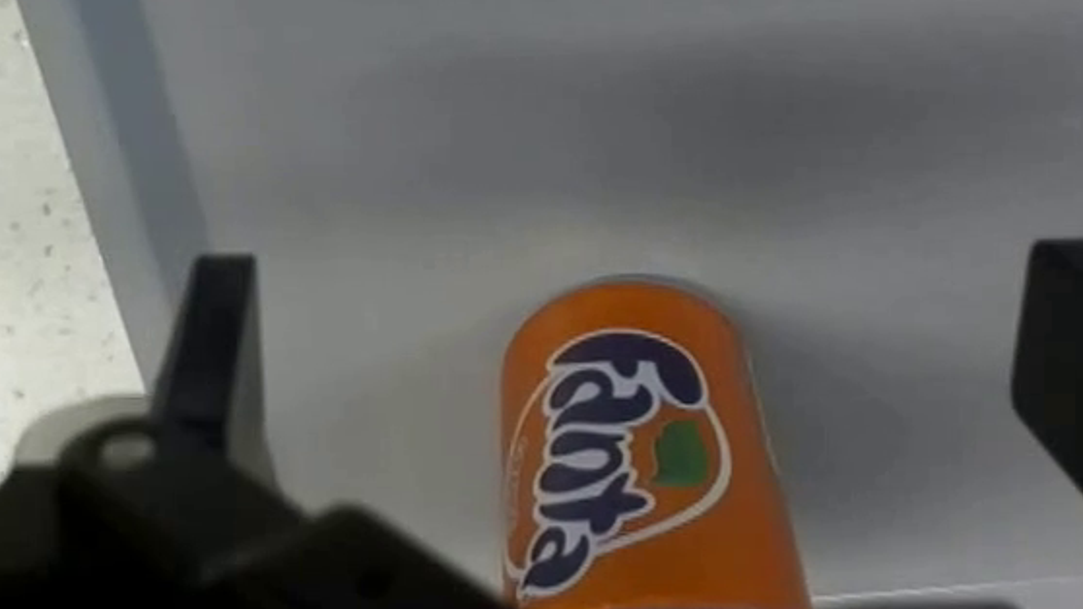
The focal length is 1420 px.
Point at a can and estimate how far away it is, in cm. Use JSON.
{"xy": [649, 526], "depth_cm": 25.3}
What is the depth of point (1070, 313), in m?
0.15
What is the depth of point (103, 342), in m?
0.34
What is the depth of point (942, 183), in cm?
30.4
